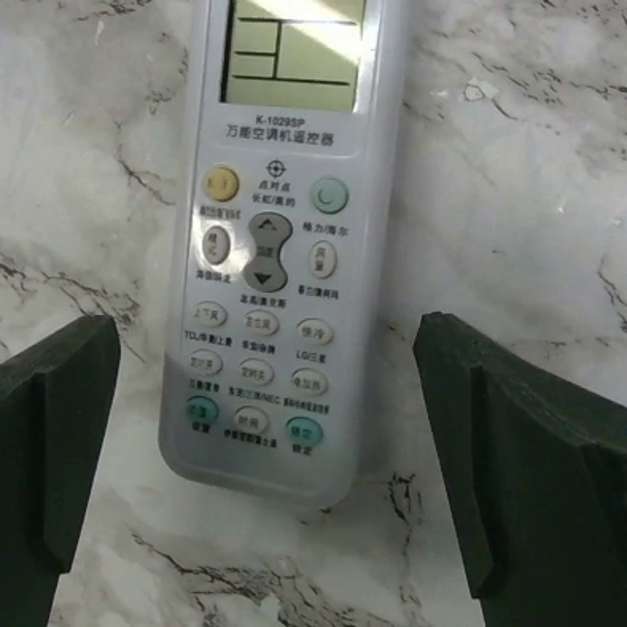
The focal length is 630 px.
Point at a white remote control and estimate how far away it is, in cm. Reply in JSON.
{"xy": [304, 2], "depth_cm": 13.5}
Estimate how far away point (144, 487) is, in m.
0.178
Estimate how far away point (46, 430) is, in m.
0.107
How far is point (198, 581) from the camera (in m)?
0.176
